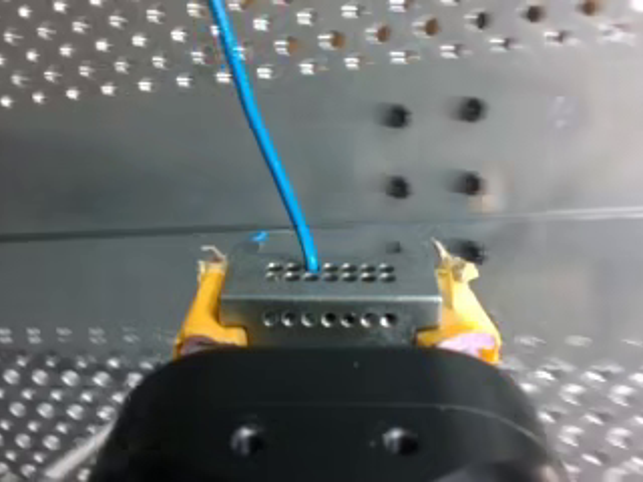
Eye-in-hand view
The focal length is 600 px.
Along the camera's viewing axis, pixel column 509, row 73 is 0.24 metres out.
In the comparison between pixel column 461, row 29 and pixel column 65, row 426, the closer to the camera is pixel column 461, row 29.
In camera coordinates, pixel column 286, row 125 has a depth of 0.27 metres.
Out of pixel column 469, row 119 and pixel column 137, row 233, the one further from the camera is pixel column 137, row 233.
